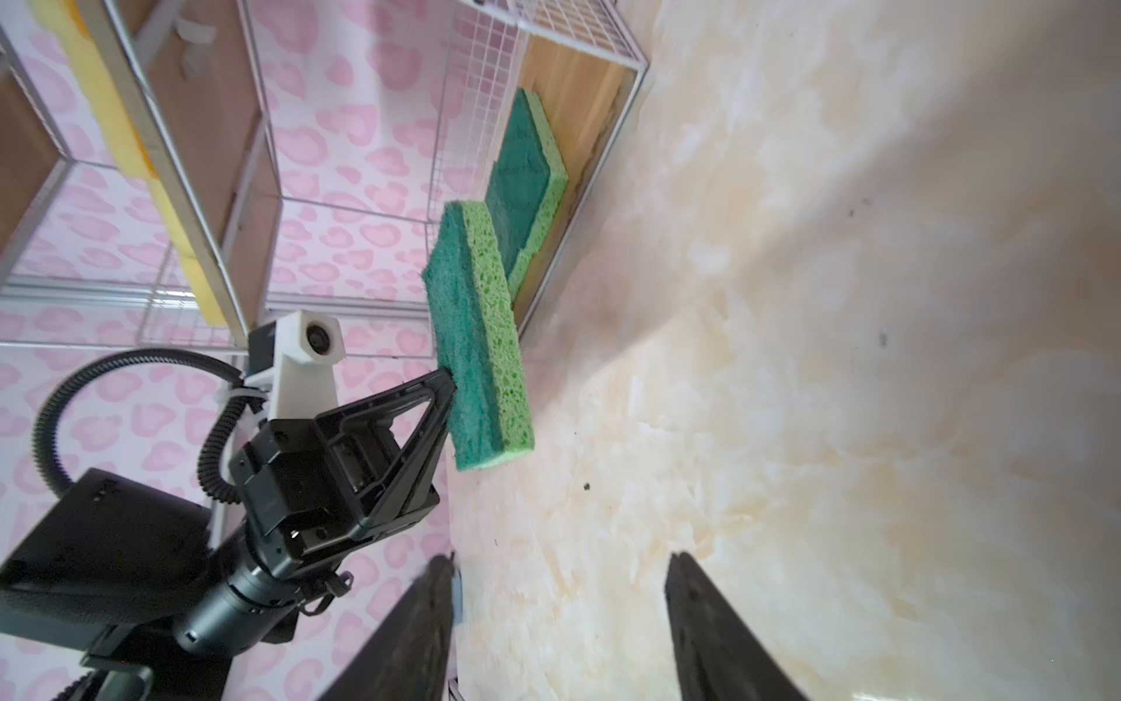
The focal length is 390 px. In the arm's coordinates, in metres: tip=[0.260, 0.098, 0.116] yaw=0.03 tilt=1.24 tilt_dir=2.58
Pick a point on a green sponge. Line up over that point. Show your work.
Green sponge: pixel (465, 281)
Going straight down, the gripper lands at: (833, 520)
Offset right in the picture ≈ -0.090 m
Offset up in the picture ≈ 0.089 m
Picture right, in the arm's axes = (cos(yaw), sin(yaw)) = (cos(0.03), sin(0.03)) = (1.000, 0.030)
Picture up, in the arm's axes = (-sin(yaw), cos(yaw)) = (-0.030, 1.000)
Move = offset right × picture right + offset up × picture up = -0.090 × (1.000, 0.030) + 0.089 × (-0.030, 1.000) = (-0.093, 0.086) m
New position = tip + move = (0.260, 0.098) + (-0.093, 0.086) = (0.167, 0.184) m
Distance to move = √((-0.093)² + 0.086²) = 0.127 m
Lined up before the move (within 0.02 m)? 0.127 ≥ 0.02, so no
